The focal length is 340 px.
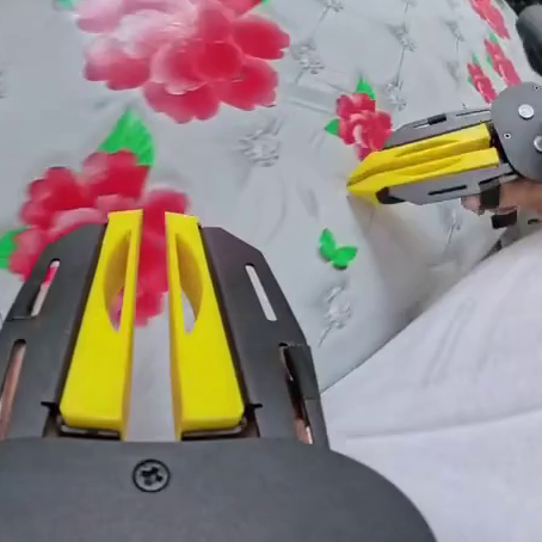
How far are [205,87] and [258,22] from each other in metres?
0.118

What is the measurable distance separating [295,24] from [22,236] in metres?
0.368

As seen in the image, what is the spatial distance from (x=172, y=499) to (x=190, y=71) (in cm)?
32.2

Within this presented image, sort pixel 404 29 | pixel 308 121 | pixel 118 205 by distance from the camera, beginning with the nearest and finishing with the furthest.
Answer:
pixel 118 205 < pixel 308 121 < pixel 404 29

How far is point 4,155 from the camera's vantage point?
0.664 feet

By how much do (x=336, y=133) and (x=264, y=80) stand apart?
0.298 feet

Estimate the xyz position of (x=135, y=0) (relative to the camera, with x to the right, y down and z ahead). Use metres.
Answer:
(-0.120, -0.277, 0.253)

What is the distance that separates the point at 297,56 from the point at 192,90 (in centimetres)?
13.4

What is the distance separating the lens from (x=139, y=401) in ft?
0.803

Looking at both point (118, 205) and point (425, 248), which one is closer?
point (118, 205)

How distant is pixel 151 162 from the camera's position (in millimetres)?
256

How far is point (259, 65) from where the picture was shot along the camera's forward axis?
0.996 feet

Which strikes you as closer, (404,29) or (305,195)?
(305,195)

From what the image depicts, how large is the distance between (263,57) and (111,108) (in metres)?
0.167

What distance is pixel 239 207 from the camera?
0.286 metres

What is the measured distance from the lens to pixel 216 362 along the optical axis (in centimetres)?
7.7

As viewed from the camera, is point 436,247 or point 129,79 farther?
point 436,247

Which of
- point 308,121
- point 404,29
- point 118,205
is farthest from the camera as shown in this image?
point 404,29

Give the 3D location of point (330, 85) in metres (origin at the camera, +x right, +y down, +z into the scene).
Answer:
(0.075, -0.196, 0.340)

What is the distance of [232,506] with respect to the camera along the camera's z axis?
50 millimetres

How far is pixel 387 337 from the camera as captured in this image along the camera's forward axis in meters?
0.348

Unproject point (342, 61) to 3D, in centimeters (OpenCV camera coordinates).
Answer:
(9.8, -23.6, 35.3)

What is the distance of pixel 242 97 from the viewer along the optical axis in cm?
29.3
